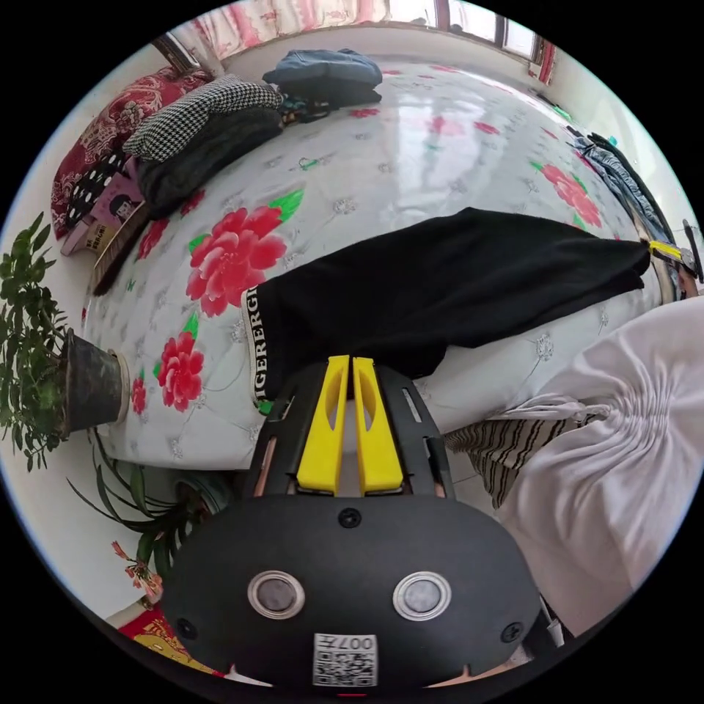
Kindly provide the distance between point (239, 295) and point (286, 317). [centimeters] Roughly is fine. 12cm.
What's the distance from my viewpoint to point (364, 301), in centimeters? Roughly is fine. 25cm.
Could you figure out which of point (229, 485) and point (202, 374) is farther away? Point (229, 485).
